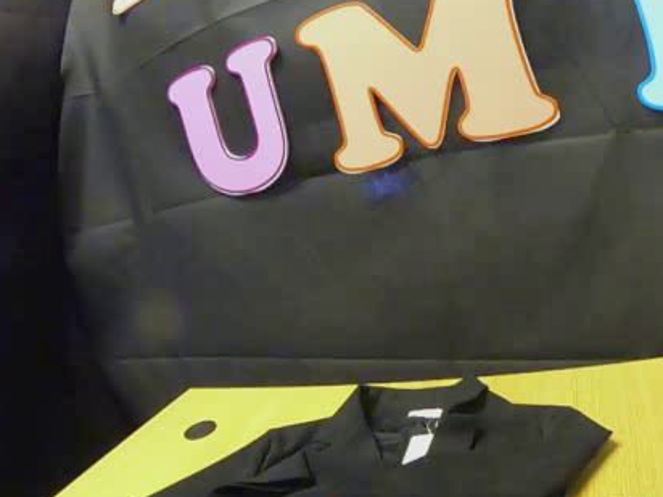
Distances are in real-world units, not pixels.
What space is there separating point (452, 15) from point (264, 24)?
13.39 inches

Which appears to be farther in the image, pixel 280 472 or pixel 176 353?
pixel 176 353

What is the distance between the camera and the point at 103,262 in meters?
1.19

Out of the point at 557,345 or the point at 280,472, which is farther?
the point at 557,345

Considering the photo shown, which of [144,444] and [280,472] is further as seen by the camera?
[144,444]

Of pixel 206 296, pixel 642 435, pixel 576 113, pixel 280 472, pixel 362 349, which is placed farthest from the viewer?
pixel 206 296

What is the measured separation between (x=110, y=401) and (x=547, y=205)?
3.870 ft

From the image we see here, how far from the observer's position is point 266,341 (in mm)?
988

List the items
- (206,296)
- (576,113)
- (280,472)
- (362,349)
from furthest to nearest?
1. (206,296)
2. (362,349)
3. (576,113)
4. (280,472)

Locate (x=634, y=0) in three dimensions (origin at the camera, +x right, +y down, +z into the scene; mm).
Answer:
(380, -413, 576)

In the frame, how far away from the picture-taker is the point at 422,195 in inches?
30.88

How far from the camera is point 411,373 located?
0.85 metres

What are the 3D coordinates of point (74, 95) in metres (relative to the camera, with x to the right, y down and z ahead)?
(-0.653, -0.440, 1.151)

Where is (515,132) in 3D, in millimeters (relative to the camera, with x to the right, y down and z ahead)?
(248, -192, 699)

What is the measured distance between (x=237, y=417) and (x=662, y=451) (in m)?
0.55

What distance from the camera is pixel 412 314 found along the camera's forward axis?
83.0cm

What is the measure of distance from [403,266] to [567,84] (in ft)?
1.29

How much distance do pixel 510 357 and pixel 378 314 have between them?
22.9cm

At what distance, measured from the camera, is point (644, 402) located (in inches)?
17.95

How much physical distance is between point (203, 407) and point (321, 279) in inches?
12.19

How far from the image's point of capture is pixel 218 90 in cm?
94.0

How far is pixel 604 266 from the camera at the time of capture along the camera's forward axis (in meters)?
0.67

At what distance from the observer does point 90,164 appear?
3.780ft
